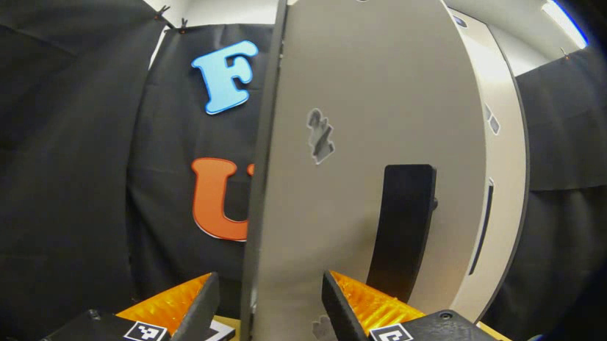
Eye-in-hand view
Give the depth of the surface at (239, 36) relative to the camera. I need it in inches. About 33.3in from the camera.
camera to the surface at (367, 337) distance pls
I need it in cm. About 7.0cm from the camera.
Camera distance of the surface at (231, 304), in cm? It's 68.5cm away.
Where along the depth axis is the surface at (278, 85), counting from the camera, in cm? The camera is 30.6cm from the surface at (278, 85).
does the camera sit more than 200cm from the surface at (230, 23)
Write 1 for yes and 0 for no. 0
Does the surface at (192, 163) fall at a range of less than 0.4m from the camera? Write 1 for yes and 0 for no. 0
